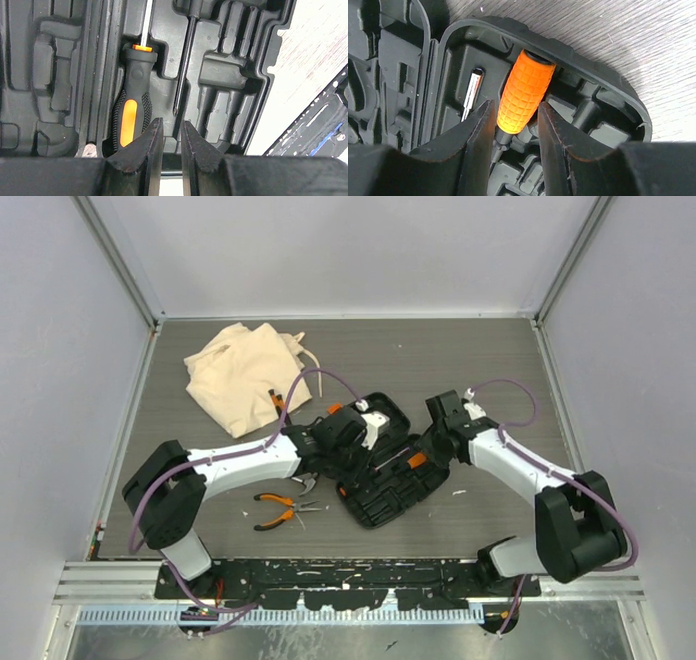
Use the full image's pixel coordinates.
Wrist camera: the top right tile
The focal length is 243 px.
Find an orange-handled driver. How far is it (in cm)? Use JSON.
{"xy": [524, 88], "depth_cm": 15.2}
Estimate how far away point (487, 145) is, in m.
0.111
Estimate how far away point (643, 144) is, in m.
0.035
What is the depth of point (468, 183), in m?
0.073
